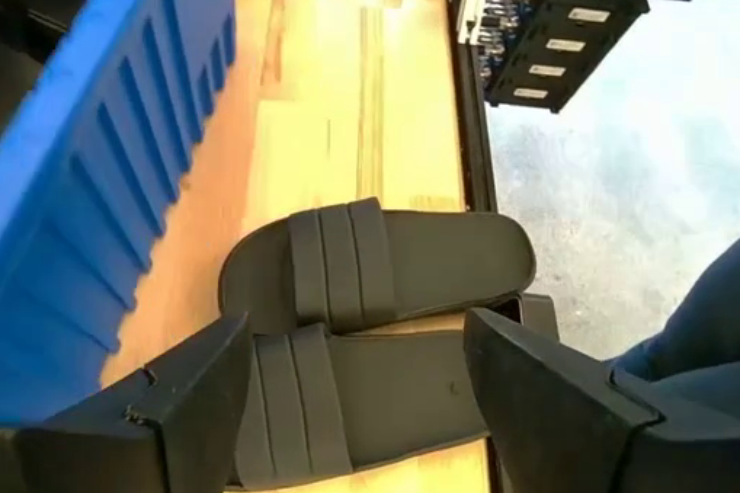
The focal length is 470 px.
Would you say the dark slide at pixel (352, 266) is narrower than 0.2 meters?
a) No
b) Yes
b) Yes

Using the wrist camera's axes, express the position of the dark slide at pixel (352, 266) relative to the strap at pixel (291, 451) as left/right, up/down and forward/back distances.
a) 0.04 meters right / 0.10 meters down / 0.05 meters forward
b) 0.04 meters right / 0.10 meters up / 0.05 meters forward
c) 0.04 meters left / 0.10 meters down / 0.05 meters forward
d) 0.04 meters left / 0.10 meters up / 0.05 meters forward
b) 0.04 meters right / 0.10 meters up / 0.05 meters forward

